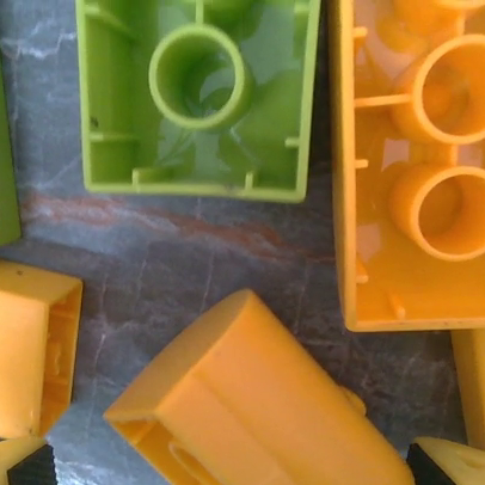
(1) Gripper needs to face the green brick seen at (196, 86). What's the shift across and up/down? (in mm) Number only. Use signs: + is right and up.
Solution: (-6, 68)
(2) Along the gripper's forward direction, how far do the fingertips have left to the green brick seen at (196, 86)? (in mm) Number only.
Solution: 20
